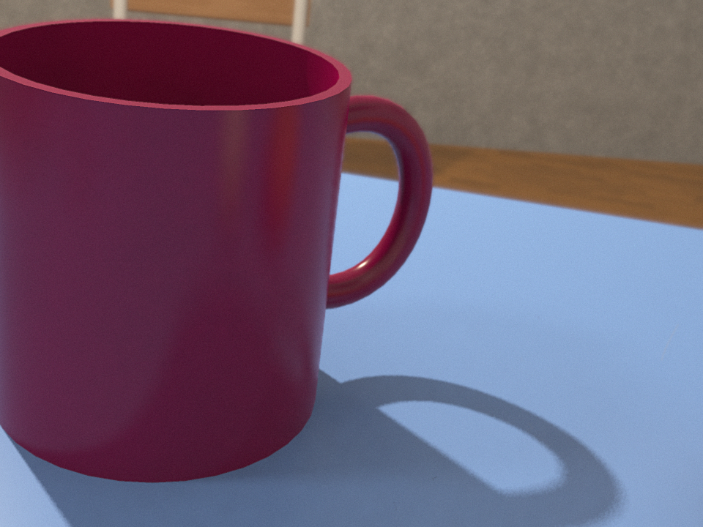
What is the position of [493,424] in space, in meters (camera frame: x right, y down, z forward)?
(0.039, 0.044, 0.257)

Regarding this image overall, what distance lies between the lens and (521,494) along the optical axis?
23.0cm

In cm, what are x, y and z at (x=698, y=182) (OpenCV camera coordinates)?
(121.1, -28.3, 327.9)

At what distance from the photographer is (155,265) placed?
195 millimetres

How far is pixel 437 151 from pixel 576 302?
296.1 cm

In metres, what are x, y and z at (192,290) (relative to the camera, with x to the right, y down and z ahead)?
(-0.034, 0.006, 0.199)

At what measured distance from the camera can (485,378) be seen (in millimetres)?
279

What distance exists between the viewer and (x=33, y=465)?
219mm

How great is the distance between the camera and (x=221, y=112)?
0.185m

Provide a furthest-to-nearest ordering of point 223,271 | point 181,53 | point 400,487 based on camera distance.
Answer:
point 181,53, point 400,487, point 223,271

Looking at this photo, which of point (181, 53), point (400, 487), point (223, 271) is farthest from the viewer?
point (181, 53)

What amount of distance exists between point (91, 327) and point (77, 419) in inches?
0.98

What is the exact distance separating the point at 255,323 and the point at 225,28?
9.1 centimetres

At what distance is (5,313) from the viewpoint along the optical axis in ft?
0.699

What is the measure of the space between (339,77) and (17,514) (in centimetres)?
12.1

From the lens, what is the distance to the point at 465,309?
318 millimetres

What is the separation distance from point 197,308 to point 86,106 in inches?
1.90

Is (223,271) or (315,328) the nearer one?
(223,271)

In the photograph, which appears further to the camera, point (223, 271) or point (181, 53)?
point (181, 53)

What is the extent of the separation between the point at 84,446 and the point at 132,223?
5.8 cm

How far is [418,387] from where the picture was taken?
26.9 centimetres

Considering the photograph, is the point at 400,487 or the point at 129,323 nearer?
the point at 129,323

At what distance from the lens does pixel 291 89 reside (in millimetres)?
251
